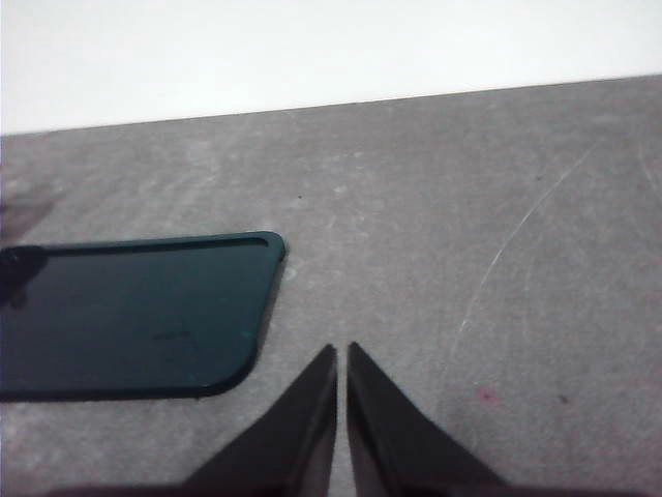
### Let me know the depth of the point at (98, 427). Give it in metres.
0.255 metres

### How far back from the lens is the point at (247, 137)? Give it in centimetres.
61.7 centimetres

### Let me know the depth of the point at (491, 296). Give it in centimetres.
30.5 centimetres

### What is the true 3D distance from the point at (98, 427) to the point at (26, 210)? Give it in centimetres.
34.8 centimetres

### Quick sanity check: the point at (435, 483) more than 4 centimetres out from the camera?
yep

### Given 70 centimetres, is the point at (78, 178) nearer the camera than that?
yep

